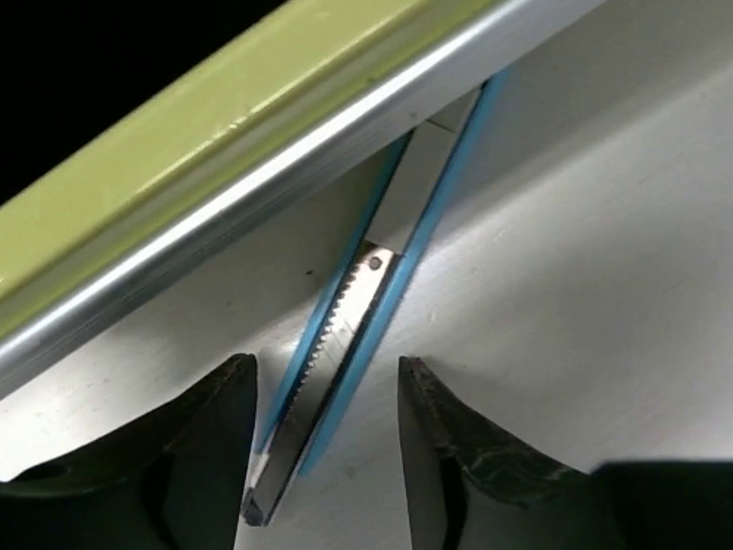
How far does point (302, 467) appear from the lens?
0.495 feet

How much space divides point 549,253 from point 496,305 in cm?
1.9

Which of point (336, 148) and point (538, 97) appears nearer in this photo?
point (336, 148)

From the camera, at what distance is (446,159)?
0.144 m

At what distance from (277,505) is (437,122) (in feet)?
0.353

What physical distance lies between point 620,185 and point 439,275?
5.0 centimetres

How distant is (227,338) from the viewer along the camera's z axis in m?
0.156

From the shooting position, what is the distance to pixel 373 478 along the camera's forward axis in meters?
0.151

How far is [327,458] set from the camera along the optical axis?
152 mm

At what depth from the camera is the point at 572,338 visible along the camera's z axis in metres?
0.147

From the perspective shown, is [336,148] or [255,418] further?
[255,418]

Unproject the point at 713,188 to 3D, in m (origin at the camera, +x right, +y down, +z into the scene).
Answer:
(0.085, -0.021, 0.145)

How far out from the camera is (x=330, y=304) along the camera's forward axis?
15.1 centimetres

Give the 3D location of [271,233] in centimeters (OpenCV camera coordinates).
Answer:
(-2.6, -1.1, 15.5)

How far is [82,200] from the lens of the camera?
0.078 metres

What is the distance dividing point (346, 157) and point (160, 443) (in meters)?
0.052

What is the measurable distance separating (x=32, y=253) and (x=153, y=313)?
0.266 ft

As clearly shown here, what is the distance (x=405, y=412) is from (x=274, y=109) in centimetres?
8.6

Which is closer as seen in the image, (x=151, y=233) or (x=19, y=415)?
(x=151, y=233)

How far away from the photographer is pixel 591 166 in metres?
0.148

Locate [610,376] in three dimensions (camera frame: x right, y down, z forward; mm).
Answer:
(62, 26, 146)
